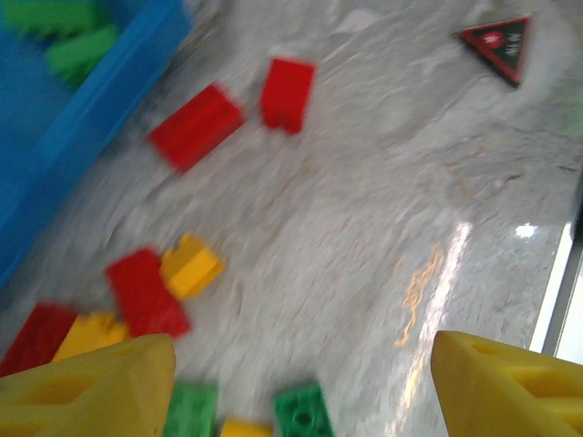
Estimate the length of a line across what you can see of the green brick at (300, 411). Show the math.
Real span ≈ 3.0 cm
Edge pixels: (275, 416), (325, 407)
Apparent span = √((325 - 275)² + (416 - 407)²) = 51 px
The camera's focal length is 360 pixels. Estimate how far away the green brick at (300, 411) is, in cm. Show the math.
Distance = focal length · real span / apparent span = 360 · 3.0 / 51 = 21.2 cm
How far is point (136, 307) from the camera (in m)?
0.226
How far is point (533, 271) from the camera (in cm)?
25.3
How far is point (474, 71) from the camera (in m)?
0.282
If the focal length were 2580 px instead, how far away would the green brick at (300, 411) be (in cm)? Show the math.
Distance = focal length · real span / apparent span = 2580 · 3.0 / 51 = 151.8 cm
